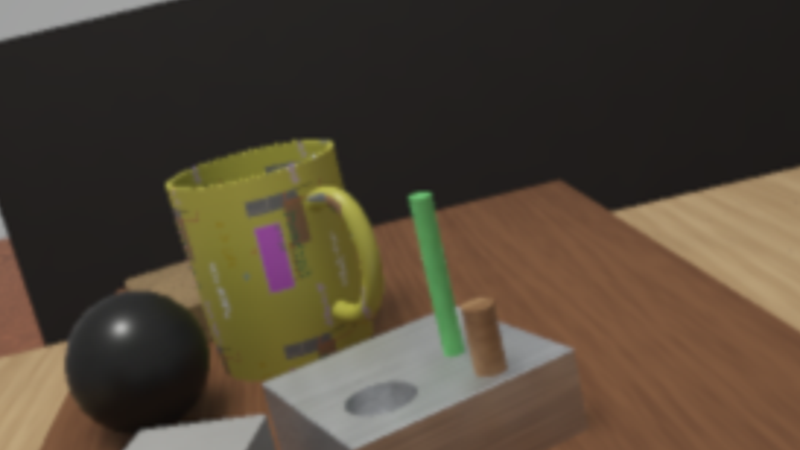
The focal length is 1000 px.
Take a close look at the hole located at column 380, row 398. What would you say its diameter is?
2.8cm.
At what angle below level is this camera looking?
14 deg.
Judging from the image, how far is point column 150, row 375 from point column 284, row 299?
7.9cm.
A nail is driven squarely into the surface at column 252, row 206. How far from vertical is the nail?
90 deg.
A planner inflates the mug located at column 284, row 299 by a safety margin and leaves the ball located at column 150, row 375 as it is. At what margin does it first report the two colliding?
1.6cm.
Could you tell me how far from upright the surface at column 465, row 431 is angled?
0 deg.
